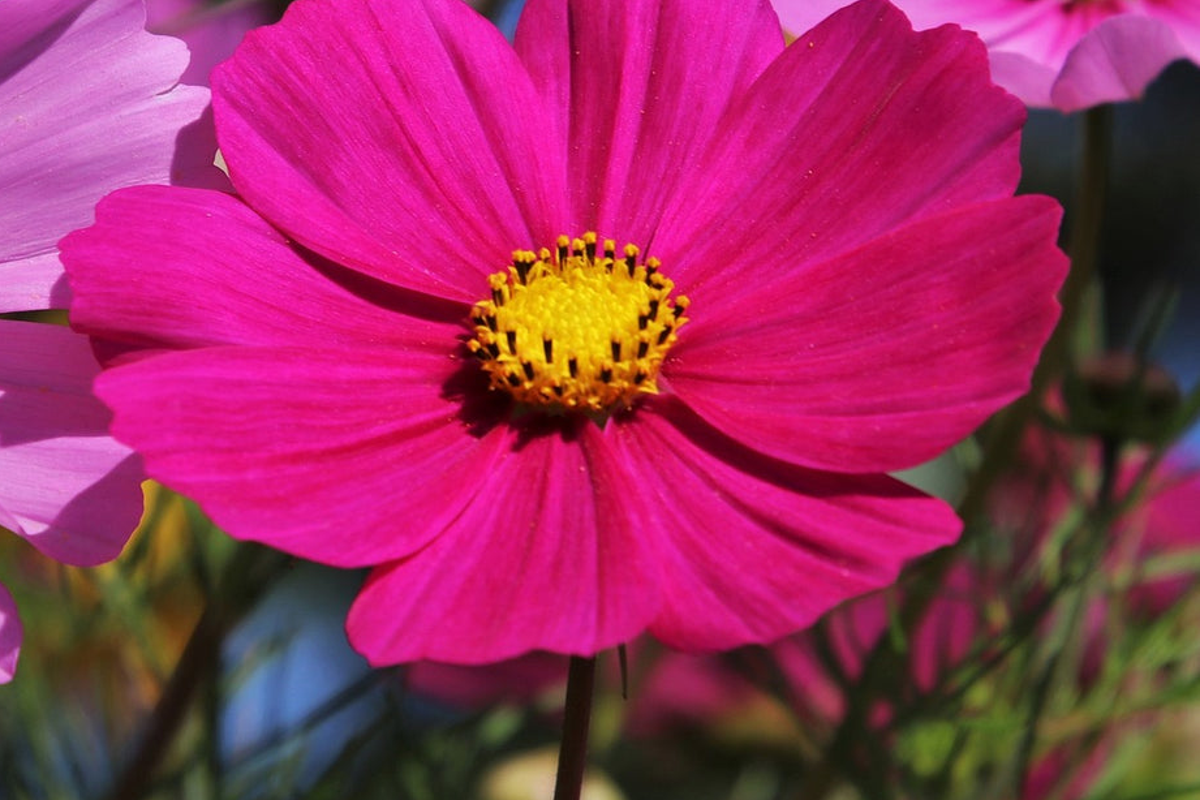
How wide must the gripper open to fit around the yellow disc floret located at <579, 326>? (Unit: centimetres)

The yellow disc floret located at <579, 326>: about 1.5cm.

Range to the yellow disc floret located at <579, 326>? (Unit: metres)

Its depth is about 0.189m.

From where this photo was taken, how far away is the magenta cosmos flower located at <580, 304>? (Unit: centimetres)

Maybe 19.1cm.

